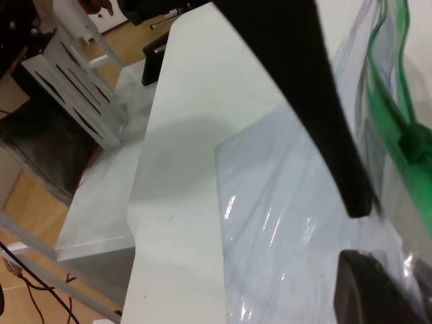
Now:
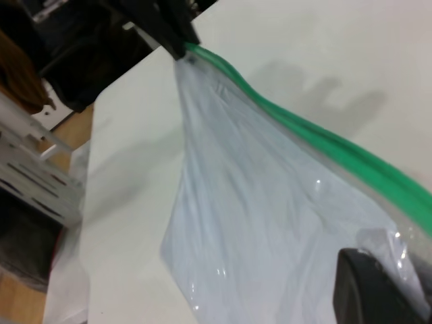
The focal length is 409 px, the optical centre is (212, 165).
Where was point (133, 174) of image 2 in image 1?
[210, 133]
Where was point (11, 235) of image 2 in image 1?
[45, 140]
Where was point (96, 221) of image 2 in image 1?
[155, 175]
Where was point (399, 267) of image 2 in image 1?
on the gripper
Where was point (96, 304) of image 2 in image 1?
[139, 281]
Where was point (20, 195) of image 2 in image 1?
[63, 102]
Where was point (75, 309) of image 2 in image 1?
[95, 237]
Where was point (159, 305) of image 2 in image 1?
out of view
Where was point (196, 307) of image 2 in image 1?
out of view
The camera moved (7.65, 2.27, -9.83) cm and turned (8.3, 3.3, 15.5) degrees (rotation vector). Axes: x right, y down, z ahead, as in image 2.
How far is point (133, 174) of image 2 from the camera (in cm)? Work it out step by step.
In image 1: (210, 133)
Lens distortion: small
With the camera's turn undone = (210, 133) rotated by (-8.3, -3.3, -15.5) degrees = (186, 197)
Parallax in x = 186 - 133 = 53 px
Pixels from centre = 186 - 212 = -26 px
Depth = (focal length * move right - pixels from centre * move ahead) / parallax = (409 * 7.65 - (-26) * (-9.83)) / 53 = (3128.85 - 255.58) / 53 = 2873.27 / 53 = 54.2 cm
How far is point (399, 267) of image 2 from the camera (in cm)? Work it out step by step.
In image 1: it moves with the camera, so can't triangulate
Depth by eye ≈ 12.1 cm
